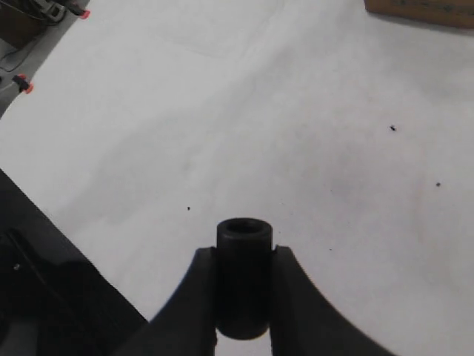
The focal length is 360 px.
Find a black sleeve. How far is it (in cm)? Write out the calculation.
Position in the image: (244, 282)
Endpoints: (244, 218), (244, 339)
Span in pixels = 339 − 218 = 121 px
Actual span ≈ 3.6 cm
Distance = focal length × actual span / span in pixels = 360 × 3.6 / 121 = 10.7 cm
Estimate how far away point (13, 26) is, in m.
2.38
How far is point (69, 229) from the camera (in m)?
0.48
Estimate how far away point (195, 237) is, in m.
0.40
